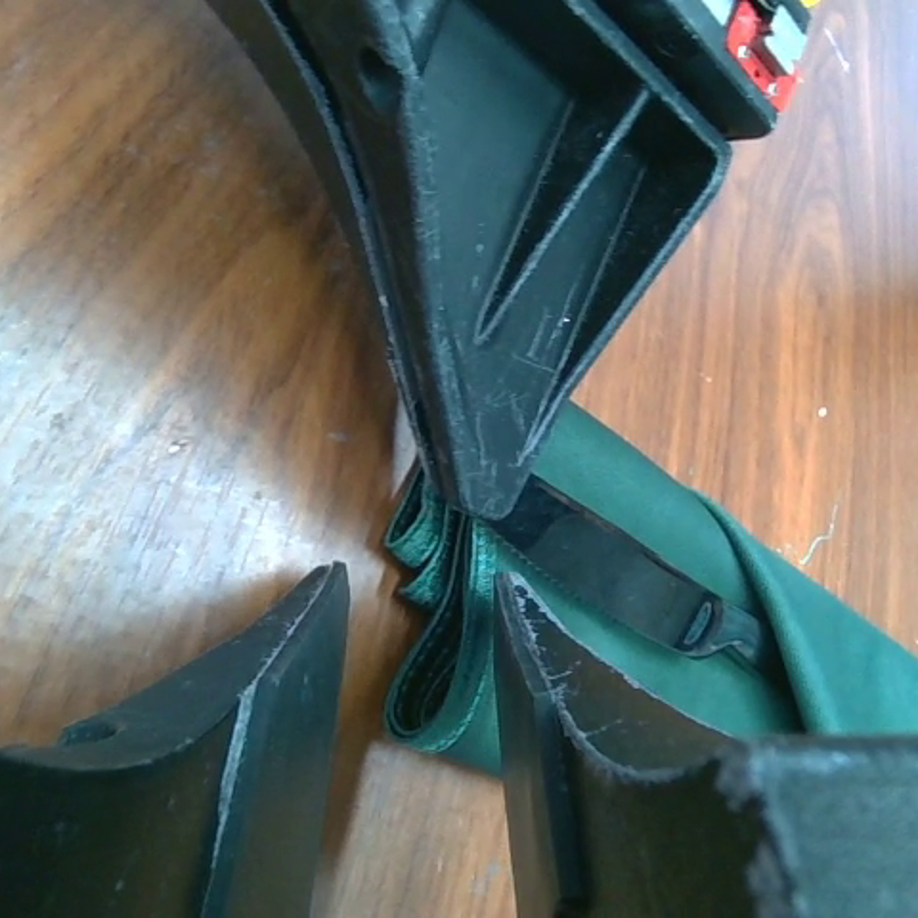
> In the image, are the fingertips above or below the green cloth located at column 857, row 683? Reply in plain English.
The fingertips appear above the green cloth located at column 857, row 683 in the image.
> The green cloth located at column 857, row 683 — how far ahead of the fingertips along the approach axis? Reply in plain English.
Approximately 1.0 inches.
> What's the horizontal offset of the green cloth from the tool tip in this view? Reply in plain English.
Probably 5.4 inches to the right.
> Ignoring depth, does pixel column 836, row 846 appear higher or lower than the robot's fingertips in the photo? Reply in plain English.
In the photo, pixel column 836, row 846 appears lower than the robot's fingertips.
